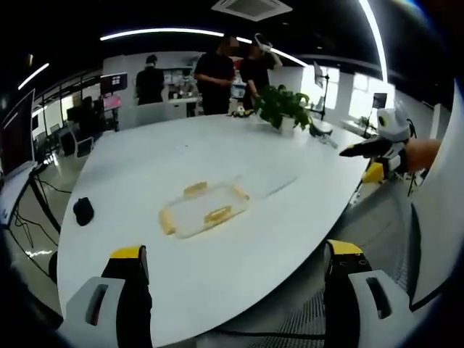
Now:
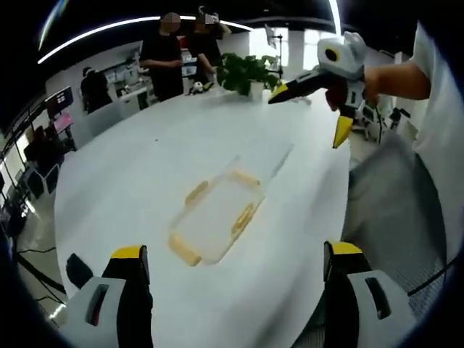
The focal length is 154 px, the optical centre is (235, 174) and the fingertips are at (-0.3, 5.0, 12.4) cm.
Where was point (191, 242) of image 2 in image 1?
[174, 219]
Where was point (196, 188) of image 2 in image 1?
[195, 185]
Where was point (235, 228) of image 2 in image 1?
[209, 219]
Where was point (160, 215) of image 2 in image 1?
[162, 196]
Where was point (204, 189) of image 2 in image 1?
[201, 189]
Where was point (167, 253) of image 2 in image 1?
[154, 220]
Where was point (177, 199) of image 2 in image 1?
[179, 189]
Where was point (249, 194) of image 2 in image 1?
[235, 203]
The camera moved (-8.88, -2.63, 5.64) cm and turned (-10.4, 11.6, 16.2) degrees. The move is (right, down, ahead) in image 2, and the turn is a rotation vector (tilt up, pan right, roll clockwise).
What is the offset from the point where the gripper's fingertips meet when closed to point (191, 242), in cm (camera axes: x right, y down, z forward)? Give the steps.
Match in image 1: (174, 219)
Lens distortion: small
With the camera's turn undone = (174, 219) rotated by (10.4, -11.6, -16.2) degrees = (151, 213)
Shift in x = 151 − 191 = -40 px
Pixels from centre = 151 − 235 = -84 px
Depth = (focal length × move right − pixels from centre × move ahead) / shift = (154 × (-8.88) − (-84) × 5.64) / (-40) = (-1367.52 − (-473.76)) / (-40) = -893.76 / (-40) = 22.3 cm
Right of the camera ≈ -7.1 cm
Down from the camera ≈ 10.9 cm
Offset = (right, down, depth) − fingertips = (-7.1, 10.9, 22.3) − (-0.3, 5.0, 12.4) = (-6.8, 5.9, 9.9) cm
Between the fingers? no
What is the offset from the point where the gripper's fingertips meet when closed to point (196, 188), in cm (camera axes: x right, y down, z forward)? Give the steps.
Match in image 1: (195, 185)
Lens distortion: small
With the camera's turn undone = (195, 185) rotated by (10.4, -11.6, -16.2) degrees = (161, 173)
Shift in x = 161 − 196 = -35 px
Pixels from centre = 161 − 235 = -74 px
Depth = (focal length × move right − pixels from centre × move ahead) / shift = (154 × (-8.88) − (-74) × 5.64) / (-35) = (-1367.52 − (-417.36)) / (-35) = -950.16 / (-35) = 27.1 cm
Right of the camera ≈ -7.0 cm
Down from the camera ≈ 2.6 cm
Offset = (right, down, depth) − fingertips = (-7.0, 2.6, 27.1) − (-0.3, 5.0, 12.4) = (-6.7, -2.4, 14.7) cm
Between the fingers? no
